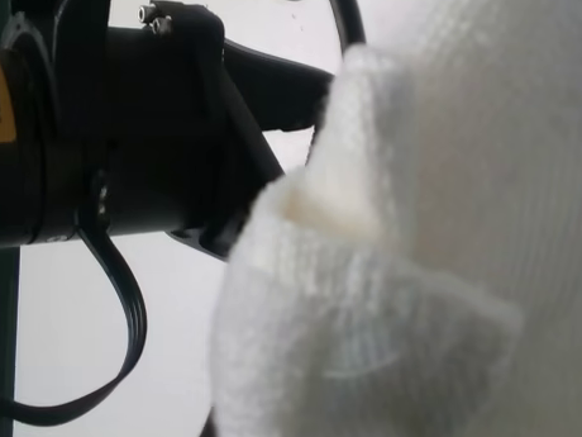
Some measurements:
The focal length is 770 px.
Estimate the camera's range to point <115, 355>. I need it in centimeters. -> 50.3cm.
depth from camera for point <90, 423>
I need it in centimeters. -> 53.3cm.
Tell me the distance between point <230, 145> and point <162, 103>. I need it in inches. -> 0.9in.
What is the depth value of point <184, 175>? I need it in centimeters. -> 22.0cm.
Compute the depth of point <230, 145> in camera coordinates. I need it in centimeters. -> 22.3cm.
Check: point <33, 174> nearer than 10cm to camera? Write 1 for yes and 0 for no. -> 0
